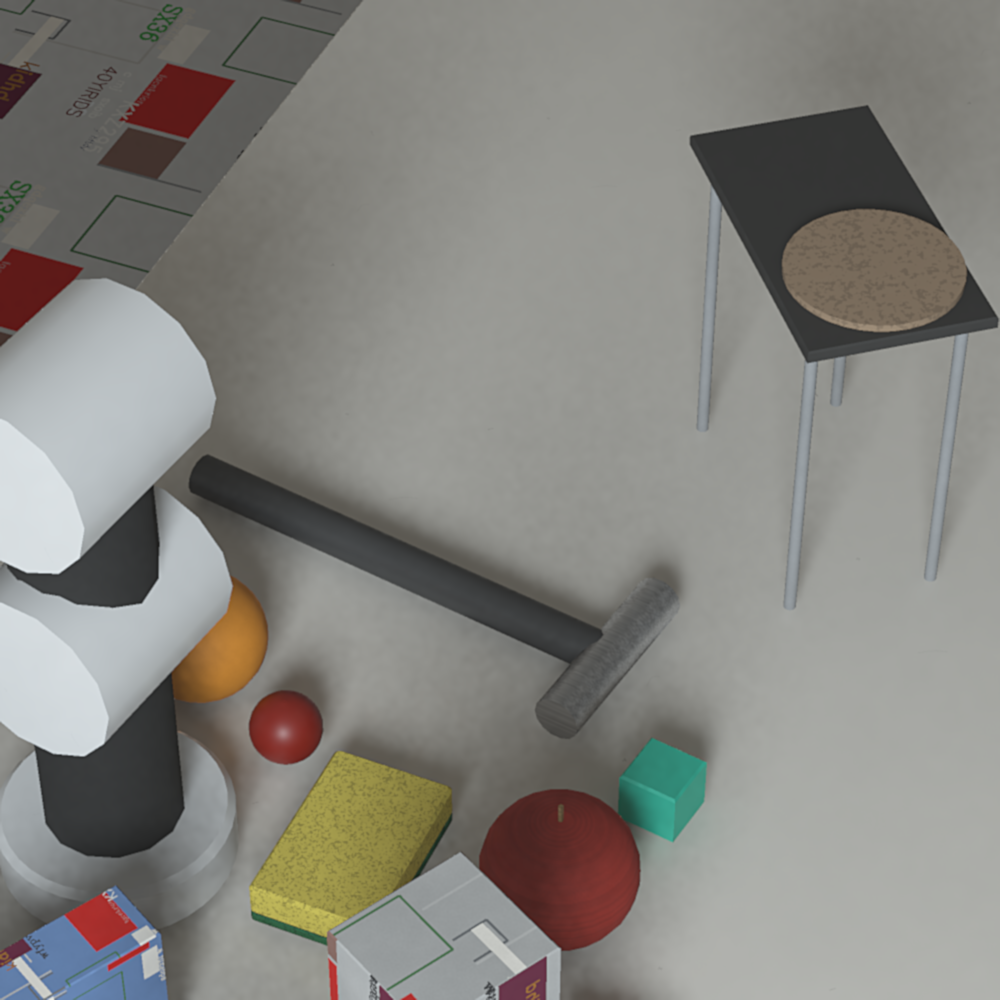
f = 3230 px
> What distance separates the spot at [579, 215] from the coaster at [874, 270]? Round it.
0.4 meters
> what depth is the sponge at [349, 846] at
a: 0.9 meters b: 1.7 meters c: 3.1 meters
b: 1.7 meters
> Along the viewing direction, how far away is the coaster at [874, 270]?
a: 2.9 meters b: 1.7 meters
b: 1.7 meters
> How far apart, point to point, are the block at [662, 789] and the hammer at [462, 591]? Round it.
0.2 meters
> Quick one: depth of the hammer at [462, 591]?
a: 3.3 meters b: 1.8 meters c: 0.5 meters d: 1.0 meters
b: 1.8 meters
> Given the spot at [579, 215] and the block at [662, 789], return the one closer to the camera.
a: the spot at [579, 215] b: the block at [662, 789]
b: the block at [662, 789]
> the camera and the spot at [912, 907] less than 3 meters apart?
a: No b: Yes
b: Yes
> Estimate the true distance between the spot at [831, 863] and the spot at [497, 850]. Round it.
0.2 meters
